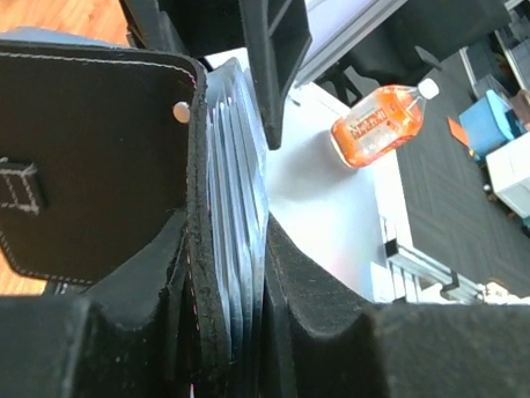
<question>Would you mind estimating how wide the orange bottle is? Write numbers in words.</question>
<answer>four inches</answer>
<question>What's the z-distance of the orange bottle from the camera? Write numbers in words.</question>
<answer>thirty-four inches</answer>
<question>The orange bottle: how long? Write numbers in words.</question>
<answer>eight inches</answer>
